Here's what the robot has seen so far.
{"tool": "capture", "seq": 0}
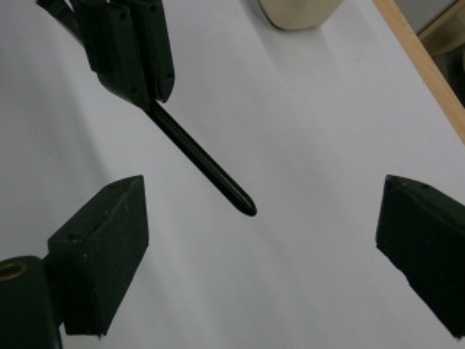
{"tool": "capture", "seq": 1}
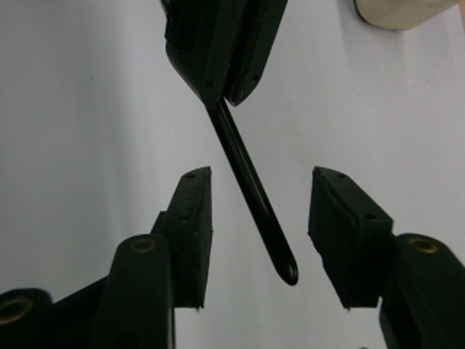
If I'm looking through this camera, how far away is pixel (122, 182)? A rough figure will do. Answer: approx. 183 millimetres
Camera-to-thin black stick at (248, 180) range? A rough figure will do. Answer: approx. 106 millimetres
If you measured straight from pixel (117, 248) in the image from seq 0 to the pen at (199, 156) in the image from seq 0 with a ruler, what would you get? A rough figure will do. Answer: approx. 63 millimetres
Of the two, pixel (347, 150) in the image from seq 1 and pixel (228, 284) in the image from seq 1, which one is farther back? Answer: pixel (347, 150) in the image from seq 1
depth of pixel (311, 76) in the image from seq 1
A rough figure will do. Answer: approx. 263 millimetres
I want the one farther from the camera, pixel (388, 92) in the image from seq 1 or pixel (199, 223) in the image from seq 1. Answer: pixel (388, 92) in the image from seq 1
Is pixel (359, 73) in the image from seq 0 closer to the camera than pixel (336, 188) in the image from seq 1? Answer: no
